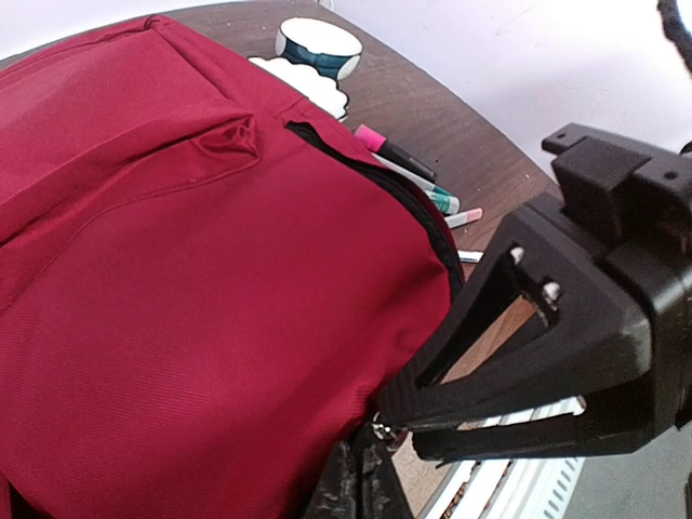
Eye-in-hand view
Operator: distance from camera to the surface at 257,382? Report lengths in mm. Digits only.
Robot: 130
Operator: Range to the surface at 216,196? Report lengths in mm. Digits only.
Robot: 185
Operator: Is it the case that the surface at 220,143 is closer to the camera than the surface at 322,282?
Robot: No.
Operator: Please tell me whether the surface at 362,228 or the surface at 101,14 is farther from the camera.
Robot: surface at 101,14
Operator: Camera distance of the surface at 155,71? Report lengths in mm. Digits only.
Robot: 206
Operator: Estimate the distance that separates the surface at 322,282 and the surface at 257,382. Report lengths in mm. Digits only.
Robot: 56
